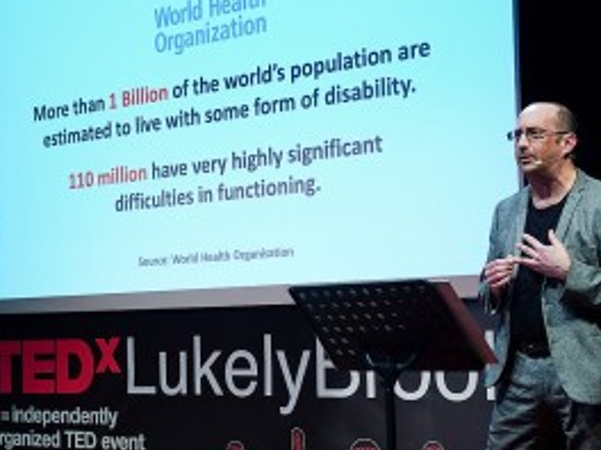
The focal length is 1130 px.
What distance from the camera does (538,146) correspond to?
3047 mm

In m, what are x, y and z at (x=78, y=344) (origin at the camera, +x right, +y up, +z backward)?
(-1.32, -0.71, -6.65)

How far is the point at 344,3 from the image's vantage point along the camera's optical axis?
18.5ft

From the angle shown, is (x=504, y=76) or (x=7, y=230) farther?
(x=7, y=230)

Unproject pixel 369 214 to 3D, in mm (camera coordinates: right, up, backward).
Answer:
(334, 48, -5474)

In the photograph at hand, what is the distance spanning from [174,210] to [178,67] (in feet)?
2.55

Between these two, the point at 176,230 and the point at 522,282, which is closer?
the point at 522,282

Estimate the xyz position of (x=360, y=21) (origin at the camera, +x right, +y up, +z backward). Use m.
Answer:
(0.29, 0.99, -5.59)

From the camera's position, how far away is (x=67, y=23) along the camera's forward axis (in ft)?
21.7

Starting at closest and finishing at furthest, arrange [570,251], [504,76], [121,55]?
[570,251]
[504,76]
[121,55]

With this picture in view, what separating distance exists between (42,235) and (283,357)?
5.72ft

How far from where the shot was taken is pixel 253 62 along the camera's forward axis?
233 inches

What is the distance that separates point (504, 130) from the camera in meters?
5.14

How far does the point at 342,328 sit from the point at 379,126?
9.45 feet

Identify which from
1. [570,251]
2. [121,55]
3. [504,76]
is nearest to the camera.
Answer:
[570,251]

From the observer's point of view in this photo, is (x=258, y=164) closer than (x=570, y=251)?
No

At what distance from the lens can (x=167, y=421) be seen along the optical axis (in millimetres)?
6297

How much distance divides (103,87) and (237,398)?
76.0 inches

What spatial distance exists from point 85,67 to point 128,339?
5.22 ft

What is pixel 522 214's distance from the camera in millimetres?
3236

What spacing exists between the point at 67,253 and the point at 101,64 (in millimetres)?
1100

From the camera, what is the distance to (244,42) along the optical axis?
19.5ft

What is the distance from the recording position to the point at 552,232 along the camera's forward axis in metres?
2.94
